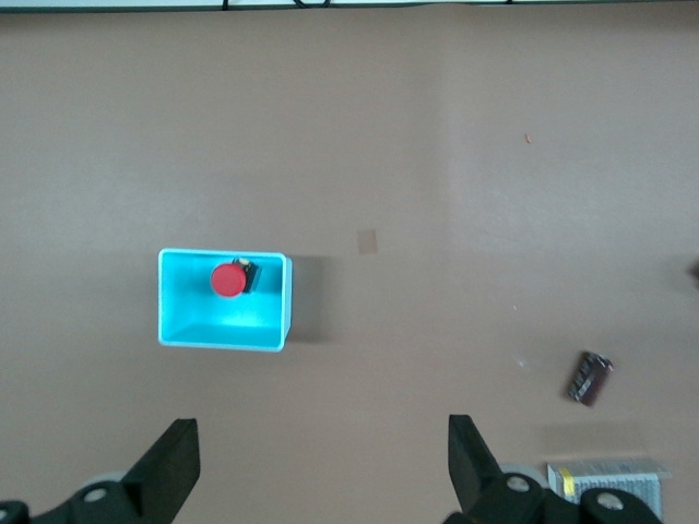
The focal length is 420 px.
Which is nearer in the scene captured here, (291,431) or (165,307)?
(165,307)

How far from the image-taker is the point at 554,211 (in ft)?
1.682

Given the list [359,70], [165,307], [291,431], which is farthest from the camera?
[291,431]

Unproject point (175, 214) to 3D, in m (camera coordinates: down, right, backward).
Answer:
(-0.067, -0.226, -0.536)

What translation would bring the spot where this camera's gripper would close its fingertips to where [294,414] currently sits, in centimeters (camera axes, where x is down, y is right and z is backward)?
(12.8, -6.5, -38.2)

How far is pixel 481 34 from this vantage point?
0.502m

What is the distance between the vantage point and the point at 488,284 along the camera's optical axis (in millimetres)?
522

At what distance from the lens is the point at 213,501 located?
1.834 feet

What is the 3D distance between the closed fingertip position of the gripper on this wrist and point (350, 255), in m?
0.372

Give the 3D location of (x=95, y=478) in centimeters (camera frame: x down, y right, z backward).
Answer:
(28.5, -34.6, -56.5)

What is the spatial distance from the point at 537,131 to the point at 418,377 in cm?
33.4

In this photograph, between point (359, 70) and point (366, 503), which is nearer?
point (359, 70)

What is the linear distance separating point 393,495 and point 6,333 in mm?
555

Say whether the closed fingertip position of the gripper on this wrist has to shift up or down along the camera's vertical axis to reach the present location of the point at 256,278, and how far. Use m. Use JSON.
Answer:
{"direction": "up", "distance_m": 0.048}

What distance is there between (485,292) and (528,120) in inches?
8.39

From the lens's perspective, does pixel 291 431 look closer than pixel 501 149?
No

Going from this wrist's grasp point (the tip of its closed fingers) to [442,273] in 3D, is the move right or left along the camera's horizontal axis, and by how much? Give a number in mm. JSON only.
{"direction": "right", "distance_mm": 122}

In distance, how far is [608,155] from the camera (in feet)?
1.656

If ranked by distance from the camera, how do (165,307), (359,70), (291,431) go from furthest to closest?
(291,431) > (359,70) > (165,307)

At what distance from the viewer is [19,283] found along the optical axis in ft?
1.812

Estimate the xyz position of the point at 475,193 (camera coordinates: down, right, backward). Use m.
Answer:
(-0.089, 0.150, -0.516)

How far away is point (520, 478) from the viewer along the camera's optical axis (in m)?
0.106

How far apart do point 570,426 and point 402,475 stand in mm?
222

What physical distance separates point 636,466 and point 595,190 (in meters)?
0.341

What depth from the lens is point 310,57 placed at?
0.514 m

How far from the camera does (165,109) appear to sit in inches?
20.77

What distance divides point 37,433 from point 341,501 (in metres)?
0.417
